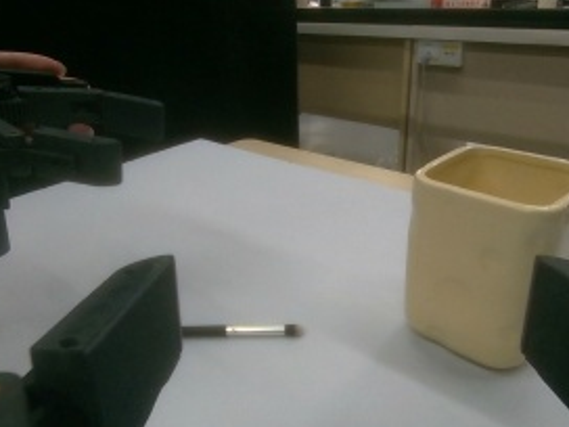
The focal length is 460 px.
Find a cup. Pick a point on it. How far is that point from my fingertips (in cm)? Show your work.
Where the fingertips would meet: pixel (344, 284), depth ≈ 11.2 cm
Cup: pixel (503, 201), depth ≈ 22.5 cm
Ahead = object depth - fingertip depth = 22.5 - 11.2 = 11.3 cm
Right of the fingertips ≈ 8.8 cm
Down from the fingertips ≈ -3.3 cm
Straight-line distance = √(ahead² + right² + down²) = √(11.3² + 8.8² + (-3.3)²) = 14.7 cm
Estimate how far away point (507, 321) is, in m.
0.252
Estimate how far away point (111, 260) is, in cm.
40.4
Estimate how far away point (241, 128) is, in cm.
160.7
